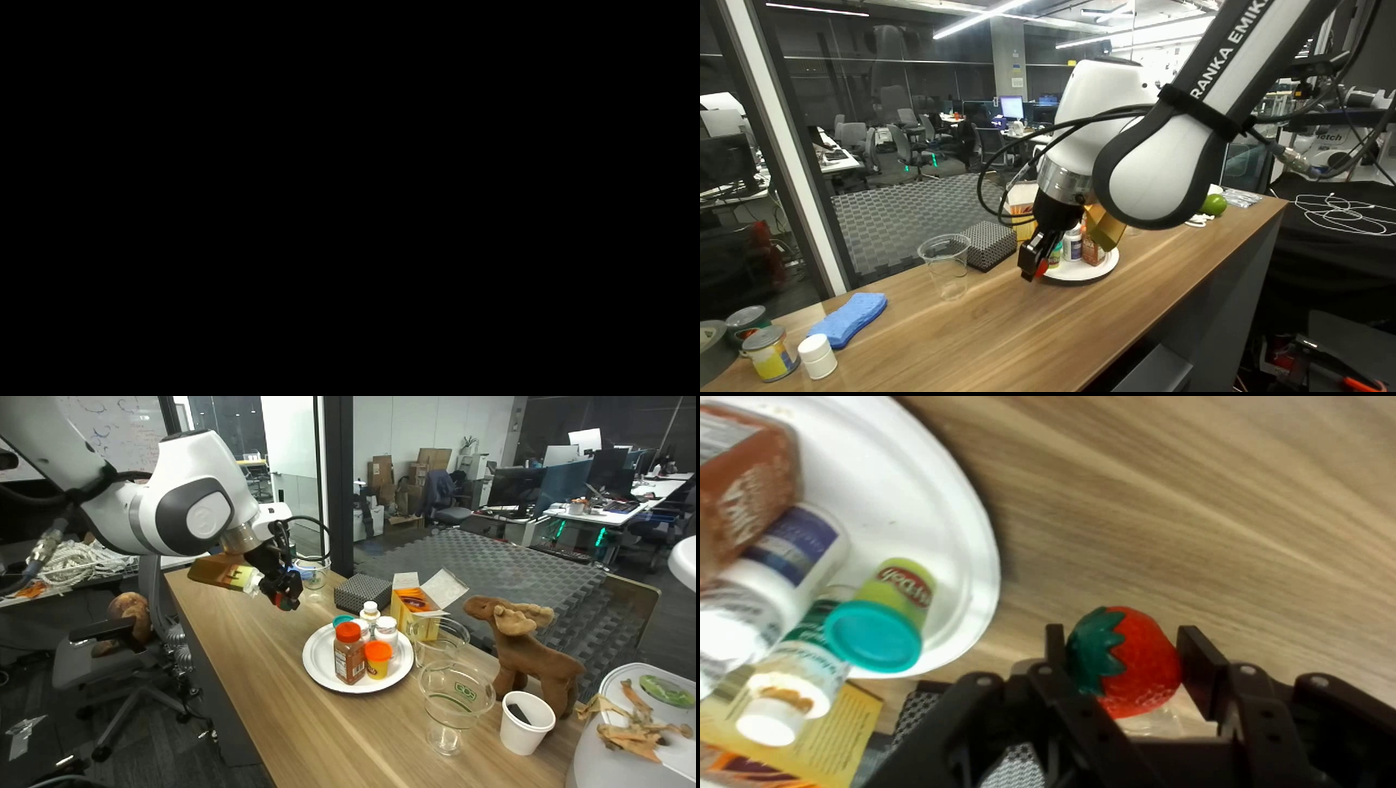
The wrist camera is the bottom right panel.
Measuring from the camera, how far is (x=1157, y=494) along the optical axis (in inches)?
8.35

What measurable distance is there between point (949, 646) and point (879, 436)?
5.34 inches

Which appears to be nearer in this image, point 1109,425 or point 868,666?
point 1109,425

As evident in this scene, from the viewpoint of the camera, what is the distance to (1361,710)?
0.340 ft

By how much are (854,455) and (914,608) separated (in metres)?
0.085

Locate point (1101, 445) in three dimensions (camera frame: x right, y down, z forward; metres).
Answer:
(0.026, -0.073, 0.196)

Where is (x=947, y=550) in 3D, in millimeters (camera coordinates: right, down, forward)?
(-60, -26, 238)

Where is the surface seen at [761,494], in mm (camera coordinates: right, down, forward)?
(-130, -45, 181)

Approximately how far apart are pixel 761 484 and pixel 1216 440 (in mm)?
212

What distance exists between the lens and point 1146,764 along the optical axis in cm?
7.7

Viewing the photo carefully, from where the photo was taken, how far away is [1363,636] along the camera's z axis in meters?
0.272

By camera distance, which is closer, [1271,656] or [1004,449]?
[1004,449]

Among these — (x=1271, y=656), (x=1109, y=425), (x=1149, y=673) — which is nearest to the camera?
(x=1149, y=673)

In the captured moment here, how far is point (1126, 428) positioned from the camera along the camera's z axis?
0.190m

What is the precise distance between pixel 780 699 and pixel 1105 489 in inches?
7.97

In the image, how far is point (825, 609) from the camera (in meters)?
0.244

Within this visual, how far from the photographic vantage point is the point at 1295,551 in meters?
0.232

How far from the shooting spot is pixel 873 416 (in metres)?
0.174

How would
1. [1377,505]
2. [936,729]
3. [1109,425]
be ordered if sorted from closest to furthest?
[936,729], [1109,425], [1377,505]

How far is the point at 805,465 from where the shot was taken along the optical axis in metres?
0.208

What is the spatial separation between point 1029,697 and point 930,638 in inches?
6.73

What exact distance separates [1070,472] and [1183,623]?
0.437ft
